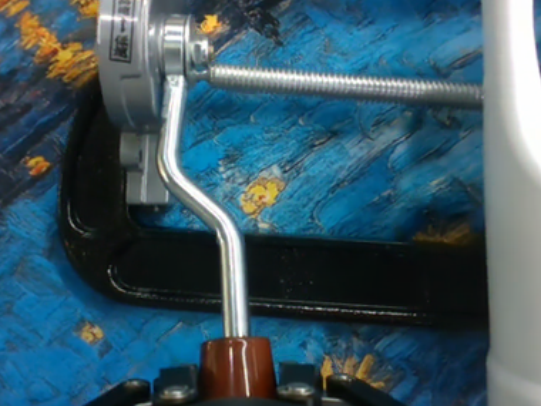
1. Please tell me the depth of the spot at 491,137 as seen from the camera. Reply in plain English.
Roughly 0.279m.
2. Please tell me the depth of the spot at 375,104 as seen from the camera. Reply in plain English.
Roughly 0.352m.
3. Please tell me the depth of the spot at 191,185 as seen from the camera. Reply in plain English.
Roughly 0.282m.
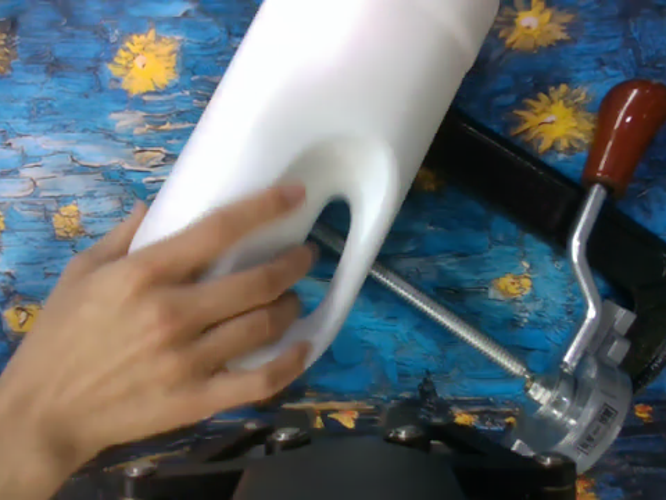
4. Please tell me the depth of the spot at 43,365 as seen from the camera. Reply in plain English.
Roughly 0.292m.
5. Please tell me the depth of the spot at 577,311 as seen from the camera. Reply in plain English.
Roughly 0.429m.
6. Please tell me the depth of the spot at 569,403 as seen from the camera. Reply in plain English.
Roughly 0.360m.
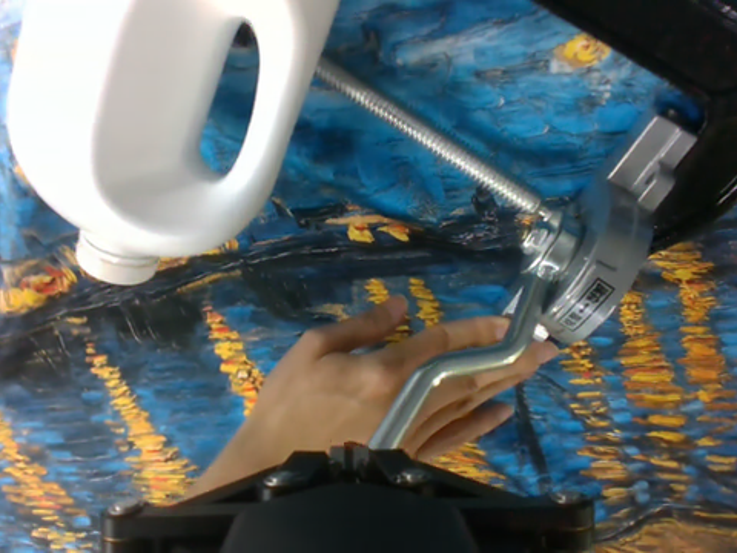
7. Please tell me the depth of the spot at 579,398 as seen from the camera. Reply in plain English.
Roughly 0.437m.
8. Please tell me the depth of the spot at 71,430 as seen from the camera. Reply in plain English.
Roughly 0.565m.
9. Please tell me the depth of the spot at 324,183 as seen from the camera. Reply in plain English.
Roughly 0.405m.
